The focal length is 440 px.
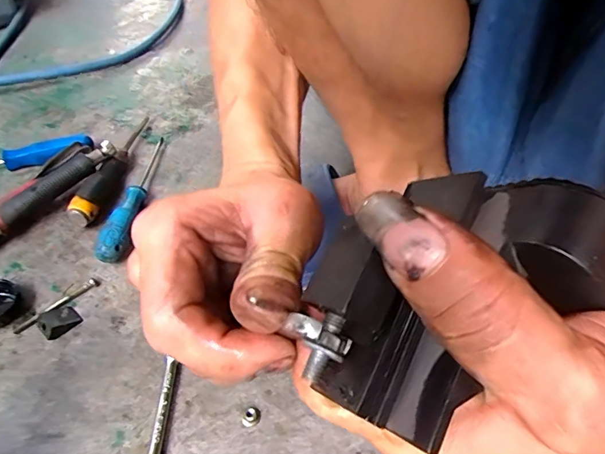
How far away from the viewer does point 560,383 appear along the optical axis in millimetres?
105

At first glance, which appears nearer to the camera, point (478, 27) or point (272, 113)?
point (478, 27)

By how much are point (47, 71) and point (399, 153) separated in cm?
63.4

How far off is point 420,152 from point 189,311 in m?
0.236

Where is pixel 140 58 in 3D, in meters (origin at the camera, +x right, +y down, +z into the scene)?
(-0.267, -0.278, 0.719)

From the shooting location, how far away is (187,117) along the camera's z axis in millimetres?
609

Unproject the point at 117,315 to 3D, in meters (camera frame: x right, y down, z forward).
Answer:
(-0.165, 0.078, 0.386)

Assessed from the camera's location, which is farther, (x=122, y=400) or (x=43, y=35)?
(x=43, y=35)

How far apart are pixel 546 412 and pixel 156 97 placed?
645 mm

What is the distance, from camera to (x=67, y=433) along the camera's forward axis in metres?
0.317

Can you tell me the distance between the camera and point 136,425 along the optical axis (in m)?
0.324

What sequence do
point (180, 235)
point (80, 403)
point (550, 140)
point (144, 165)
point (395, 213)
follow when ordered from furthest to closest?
point (144, 165), point (80, 403), point (550, 140), point (180, 235), point (395, 213)

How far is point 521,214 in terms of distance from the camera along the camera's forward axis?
13.3cm

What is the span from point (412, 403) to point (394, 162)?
23.3cm

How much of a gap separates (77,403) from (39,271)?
14.8cm

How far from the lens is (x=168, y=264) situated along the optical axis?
15.4 centimetres

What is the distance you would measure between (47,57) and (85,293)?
0.542m

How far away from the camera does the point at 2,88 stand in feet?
2.054

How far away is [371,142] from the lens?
31.9 cm

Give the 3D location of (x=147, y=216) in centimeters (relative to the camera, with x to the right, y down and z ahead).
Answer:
(-6.0, -0.4, 16.9)

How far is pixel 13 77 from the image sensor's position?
0.653 metres

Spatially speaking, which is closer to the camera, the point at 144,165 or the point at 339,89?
the point at 339,89

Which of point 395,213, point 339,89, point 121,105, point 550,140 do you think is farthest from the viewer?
point 121,105
